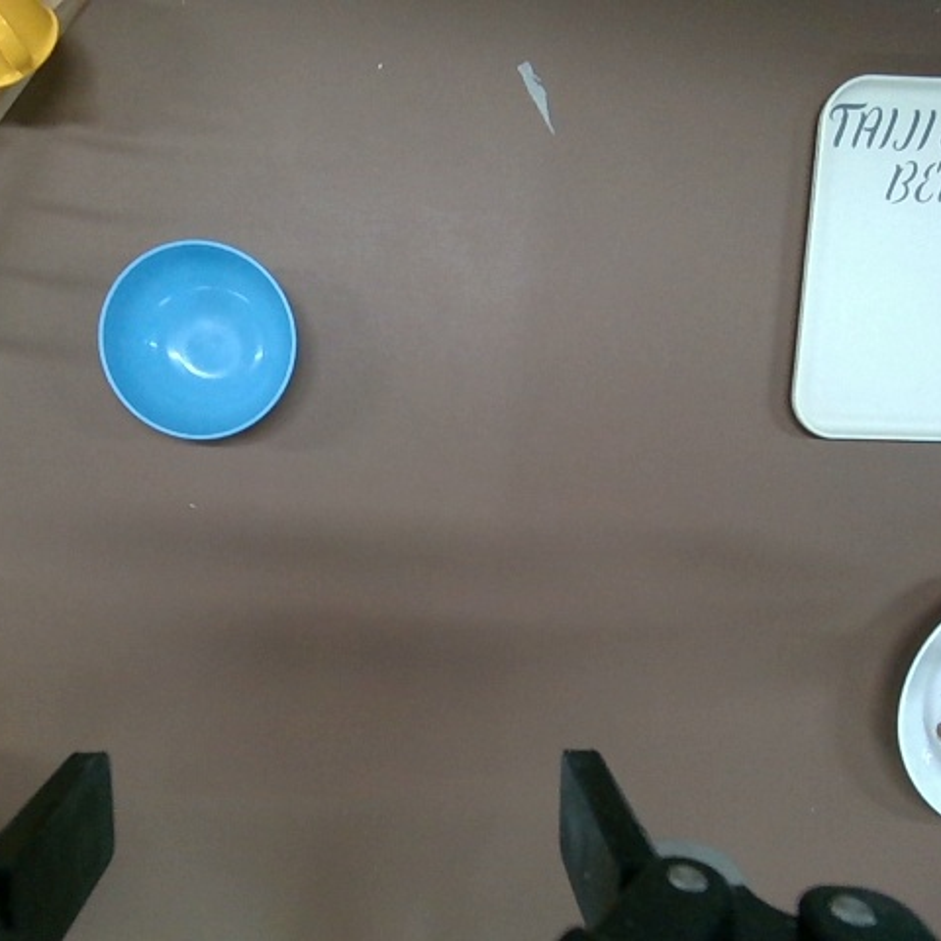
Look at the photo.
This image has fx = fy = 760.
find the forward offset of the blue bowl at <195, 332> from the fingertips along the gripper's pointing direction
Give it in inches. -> Approximately 15.8 inches
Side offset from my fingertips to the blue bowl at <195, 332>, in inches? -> 5.1 inches left
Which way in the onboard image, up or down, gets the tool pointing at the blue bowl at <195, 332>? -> Up
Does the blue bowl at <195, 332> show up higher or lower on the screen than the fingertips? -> Higher
